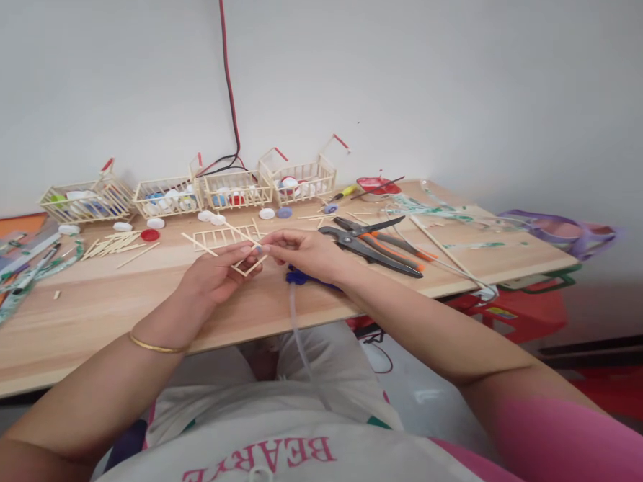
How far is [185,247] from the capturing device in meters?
0.369

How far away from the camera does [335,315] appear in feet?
1.146

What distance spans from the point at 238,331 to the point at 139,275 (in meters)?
0.200

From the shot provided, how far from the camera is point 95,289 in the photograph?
0.268 m

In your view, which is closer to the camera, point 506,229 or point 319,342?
point 319,342

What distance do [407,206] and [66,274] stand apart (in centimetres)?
71.5

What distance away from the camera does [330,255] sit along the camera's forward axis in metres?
0.294

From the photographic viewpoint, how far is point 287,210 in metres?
0.482

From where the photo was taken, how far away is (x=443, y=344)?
29.6cm

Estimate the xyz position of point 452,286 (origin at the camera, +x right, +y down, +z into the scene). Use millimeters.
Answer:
(202, 97, 458)

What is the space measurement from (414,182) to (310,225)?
14.53 inches

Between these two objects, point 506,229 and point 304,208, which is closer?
point 304,208

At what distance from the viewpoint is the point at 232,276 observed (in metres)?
0.306

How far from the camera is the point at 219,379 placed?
0.406 m

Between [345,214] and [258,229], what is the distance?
20.9cm

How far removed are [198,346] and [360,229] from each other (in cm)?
37.1

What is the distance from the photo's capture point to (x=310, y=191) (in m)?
0.478

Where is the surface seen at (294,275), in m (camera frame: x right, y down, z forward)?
(-0.042, 0.071, 0.361)

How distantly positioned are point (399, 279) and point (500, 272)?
189 mm

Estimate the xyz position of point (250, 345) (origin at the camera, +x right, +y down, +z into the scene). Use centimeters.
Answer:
(-29.1, 57.6, 92.4)
